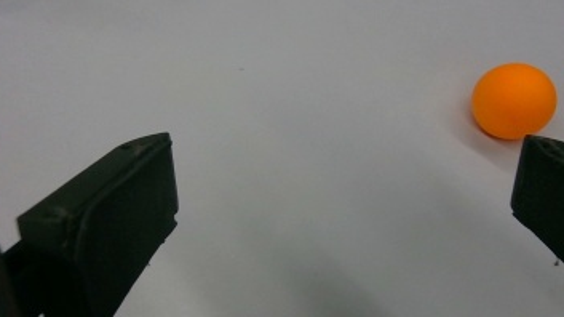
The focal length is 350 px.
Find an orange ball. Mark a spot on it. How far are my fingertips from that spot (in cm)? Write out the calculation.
Where the fingertips would meet: at (341, 144), depth ≈ 11.2 cm
Orange ball: at (513, 103), depth ≈ 16.8 cm
Forward = object depth − fingertip depth = 16.8 − 11.2 = 5.6 cm
Right of the fingertips ≈ 8.8 cm
Down from the fingertips ≈ -1.7 cm
Straight-line distance = √(forward² + right² + down²) = √(5.6² + 8.8² + (-1.7)²) = 10.6 cm
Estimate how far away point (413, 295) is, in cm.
14.7
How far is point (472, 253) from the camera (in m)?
0.157
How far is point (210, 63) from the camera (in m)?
0.222
